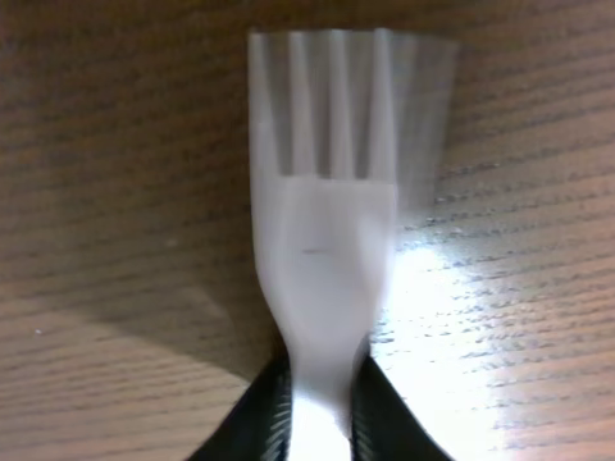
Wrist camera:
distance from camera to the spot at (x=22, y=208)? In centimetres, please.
7.5 centimetres or so.
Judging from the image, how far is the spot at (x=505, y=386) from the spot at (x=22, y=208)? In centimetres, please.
Approximately 10.8 centimetres.
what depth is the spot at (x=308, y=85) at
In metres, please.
0.065 metres or so.
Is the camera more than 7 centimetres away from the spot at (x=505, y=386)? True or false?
true
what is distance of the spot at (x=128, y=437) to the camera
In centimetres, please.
It's 10.4 centimetres away.
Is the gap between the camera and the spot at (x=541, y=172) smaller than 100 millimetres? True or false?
true
